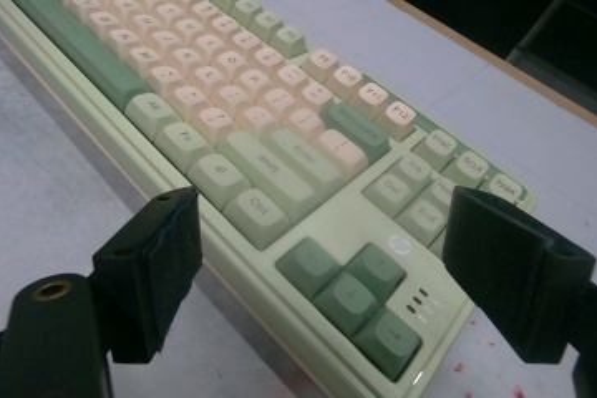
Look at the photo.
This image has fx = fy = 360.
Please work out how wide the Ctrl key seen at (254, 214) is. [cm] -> About 2.2 centimetres.
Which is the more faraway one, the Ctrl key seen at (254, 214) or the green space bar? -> The green space bar.
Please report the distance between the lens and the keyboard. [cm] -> About 17.7 centimetres.
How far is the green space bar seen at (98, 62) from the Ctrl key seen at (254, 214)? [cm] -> About 11.2 centimetres.
